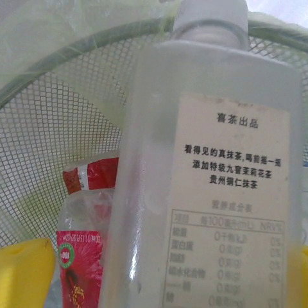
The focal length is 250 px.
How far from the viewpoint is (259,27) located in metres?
0.120

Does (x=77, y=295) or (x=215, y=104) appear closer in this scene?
(x=215, y=104)

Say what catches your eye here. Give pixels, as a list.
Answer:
- tall pale-green mesh bin (33, 167)
- clear white-labelled plastic bottle (212, 161)

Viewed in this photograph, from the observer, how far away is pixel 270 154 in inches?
2.59

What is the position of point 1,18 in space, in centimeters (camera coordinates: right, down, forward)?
(-15.6, -13.8, 26.1)

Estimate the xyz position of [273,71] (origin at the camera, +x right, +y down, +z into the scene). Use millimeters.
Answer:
(35, -24, 72)

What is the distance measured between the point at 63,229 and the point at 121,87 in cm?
9.6

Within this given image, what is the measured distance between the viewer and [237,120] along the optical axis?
6.6 centimetres

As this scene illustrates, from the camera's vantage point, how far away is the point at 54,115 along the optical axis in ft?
0.561

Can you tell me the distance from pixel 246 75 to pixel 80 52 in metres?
0.111

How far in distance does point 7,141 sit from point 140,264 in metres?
0.137

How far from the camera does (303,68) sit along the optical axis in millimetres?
120

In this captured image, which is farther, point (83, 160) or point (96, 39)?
point (83, 160)

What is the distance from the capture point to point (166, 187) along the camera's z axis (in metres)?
0.063

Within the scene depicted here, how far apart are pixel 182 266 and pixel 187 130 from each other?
3.3 cm

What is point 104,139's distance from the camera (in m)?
0.201

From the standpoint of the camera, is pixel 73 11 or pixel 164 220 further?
pixel 73 11

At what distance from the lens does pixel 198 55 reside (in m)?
0.070
